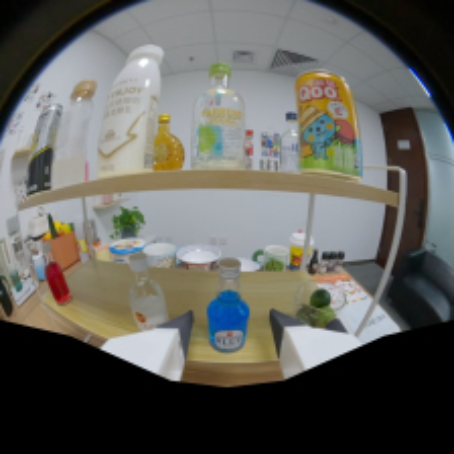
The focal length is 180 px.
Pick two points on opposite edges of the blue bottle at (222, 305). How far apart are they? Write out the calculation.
True size ≈ 3.3 cm
Edge pixels: (209, 305), (246, 305)
Apparent size = 246 − 209 = 37 px
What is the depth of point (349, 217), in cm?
198.9
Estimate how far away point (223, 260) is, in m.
0.147
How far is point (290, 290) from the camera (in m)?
0.260
